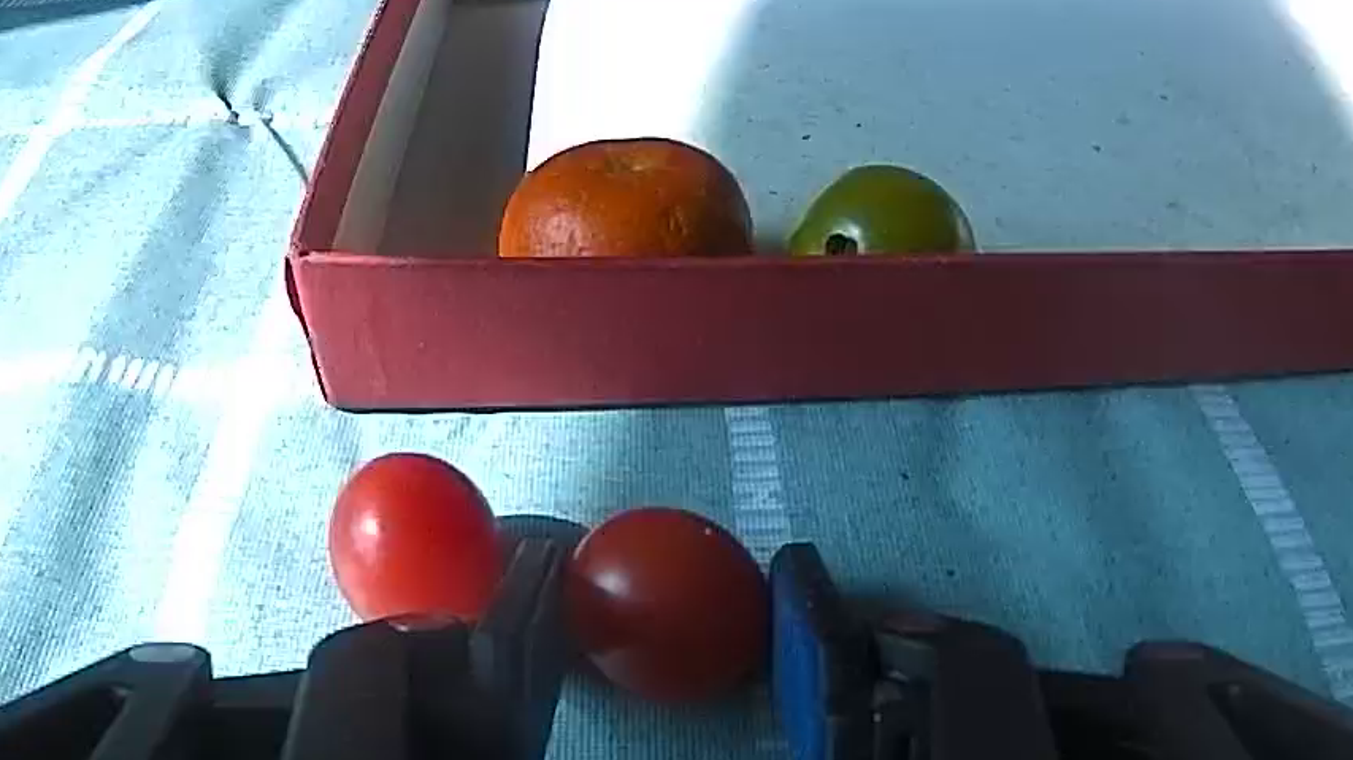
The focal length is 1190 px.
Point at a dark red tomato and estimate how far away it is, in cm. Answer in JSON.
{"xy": [666, 598], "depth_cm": 14.1}
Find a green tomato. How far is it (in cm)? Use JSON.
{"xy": [877, 205], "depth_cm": 20.2}
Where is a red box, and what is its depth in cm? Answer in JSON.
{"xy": [984, 26], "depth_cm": 33.4}
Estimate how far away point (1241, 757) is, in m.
0.07
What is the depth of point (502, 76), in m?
0.31
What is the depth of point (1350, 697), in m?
0.15
